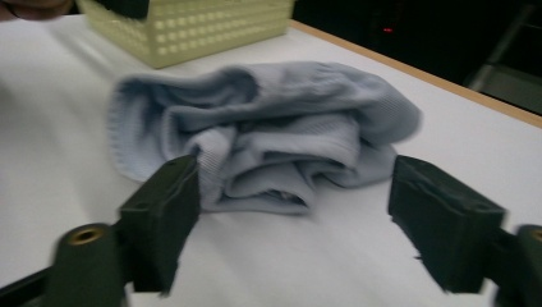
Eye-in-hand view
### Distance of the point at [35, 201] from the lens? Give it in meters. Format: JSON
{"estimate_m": 0.189}

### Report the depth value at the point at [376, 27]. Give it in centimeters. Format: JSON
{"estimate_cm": 169.8}

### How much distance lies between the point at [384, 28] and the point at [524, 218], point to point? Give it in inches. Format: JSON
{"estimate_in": 73.4}

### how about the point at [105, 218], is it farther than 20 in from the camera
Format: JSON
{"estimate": false}

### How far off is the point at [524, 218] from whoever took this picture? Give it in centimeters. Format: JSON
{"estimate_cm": 22.1}

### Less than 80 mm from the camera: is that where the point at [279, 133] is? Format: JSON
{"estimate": false}

